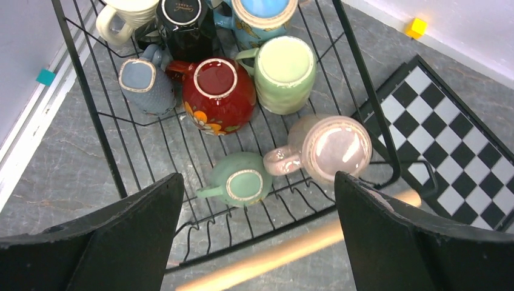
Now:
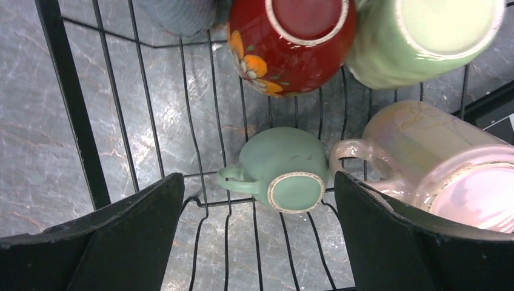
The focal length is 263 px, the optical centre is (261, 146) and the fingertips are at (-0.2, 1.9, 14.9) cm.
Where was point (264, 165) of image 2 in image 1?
[222, 175]
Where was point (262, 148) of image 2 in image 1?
[219, 166]
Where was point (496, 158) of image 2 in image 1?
[330, 122]
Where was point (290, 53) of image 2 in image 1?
[218, 105]
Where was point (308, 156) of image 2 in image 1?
[248, 161]
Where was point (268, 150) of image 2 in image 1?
[223, 165]
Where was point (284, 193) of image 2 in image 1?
[238, 187]
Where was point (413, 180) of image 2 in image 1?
[301, 153]
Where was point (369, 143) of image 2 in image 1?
[288, 147]
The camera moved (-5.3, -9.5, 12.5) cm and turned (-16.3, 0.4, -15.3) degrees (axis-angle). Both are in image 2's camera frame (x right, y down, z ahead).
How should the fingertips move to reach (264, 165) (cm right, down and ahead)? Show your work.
Match in image 1: (222, 175)
Lens distortion: small
Corrected for the turn = (222, 175) rotated by (16.3, -0.4, 15.3) degrees = (223, 89)
Shift in y = 89 − 165 = -76 px
Pixels from centre = 89 − 146 = -57 px
Depth = (focal length × move down − pixels from centre × move ahead) / shift = (263 × (-9.5) − (-57) × 12.5) / (-76) = (-2498.5 − (-712.5)) / (-76) = -1786 / (-76) = 23.5 cm
Right of the camera = (x − centre x) × depth / focal length = (264 − 261) × 23.5 / 263 = 0.3 cm
Down from the camera = (y − centre y) × depth / focal length = (165 − 146) × 23.5 / 263 = 1.7 cm
Offset = (right, down, depth) − fingertips = (0.3, 1.7, 23.5) − (-0.2, 1.9, 14.9) = (0.5, -0.2, 8.6) cm
Between the fingers? no
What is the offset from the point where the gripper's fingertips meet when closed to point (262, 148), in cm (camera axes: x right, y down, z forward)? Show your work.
Match in image 1: (219, 166)
Lens distortion: small
Corrected for the turn = (219, 166) rotated by (16.3, -0.4, 15.3) degrees = (222, 79)
Shift in y = 79 − 148 = -69 px
Pixels from centre = 79 − 146 = -67 px
Depth = (focal length × move down − pixels from centre × move ahead) / shift = (263 × (-9.5) − (-67) × 12.5) / (-69) = (-2498.5 − (-837.5)) / (-69) = -1661 / (-69) = 24.1 cm
Right of the camera = (x − centre x) × depth / focal length = (262 − 261) × 24.1 / 263 = 0.1 cm
Down from the camera = (y − centre y) × depth / focal length = (148 − 146) × 24.1 / 263 = 0.2 cm
Offset = (right, down, depth) − fingertips = (0.1, 0.2, 24.1) − (-0.2, 1.9, 14.9) = (0.3, -1.7, 9.2) cm
Between the fingers? no
